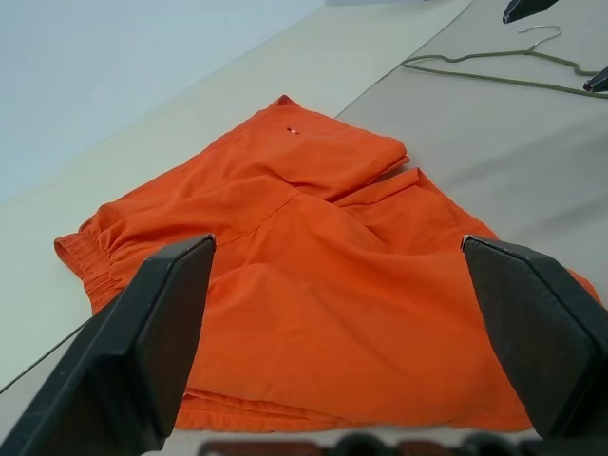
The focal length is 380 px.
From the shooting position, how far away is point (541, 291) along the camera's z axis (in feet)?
0.236

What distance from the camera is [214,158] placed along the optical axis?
1.468 feet

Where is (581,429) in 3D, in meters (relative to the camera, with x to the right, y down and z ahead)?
(0.049, 0.036, 0.064)

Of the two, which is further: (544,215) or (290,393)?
(544,215)

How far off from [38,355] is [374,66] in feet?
1.801

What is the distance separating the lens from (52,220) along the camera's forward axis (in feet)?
1.565

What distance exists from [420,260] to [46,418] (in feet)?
0.776

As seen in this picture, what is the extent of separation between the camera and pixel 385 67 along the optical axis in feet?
1.818

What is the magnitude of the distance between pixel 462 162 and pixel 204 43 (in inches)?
22.51

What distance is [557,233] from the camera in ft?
0.835

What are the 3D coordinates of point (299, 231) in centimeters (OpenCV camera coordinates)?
(-0.2, 0.3, 31.5)

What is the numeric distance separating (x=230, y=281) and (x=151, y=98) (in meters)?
0.525

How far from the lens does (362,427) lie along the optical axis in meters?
0.203

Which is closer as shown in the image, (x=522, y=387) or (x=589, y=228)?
(x=522, y=387)

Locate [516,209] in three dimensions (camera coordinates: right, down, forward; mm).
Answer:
(165, -14, 282)

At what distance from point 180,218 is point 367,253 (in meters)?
0.183

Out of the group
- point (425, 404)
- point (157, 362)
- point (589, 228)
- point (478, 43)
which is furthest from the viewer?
point (478, 43)

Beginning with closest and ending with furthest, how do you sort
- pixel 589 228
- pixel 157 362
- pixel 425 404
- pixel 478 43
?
pixel 157 362, pixel 425 404, pixel 589 228, pixel 478 43

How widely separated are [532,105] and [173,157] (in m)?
0.445

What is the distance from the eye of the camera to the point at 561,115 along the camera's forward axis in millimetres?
356

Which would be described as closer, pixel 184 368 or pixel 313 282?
pixel 184 368

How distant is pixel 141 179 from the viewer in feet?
1.640

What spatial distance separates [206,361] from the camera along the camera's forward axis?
9.01 inches
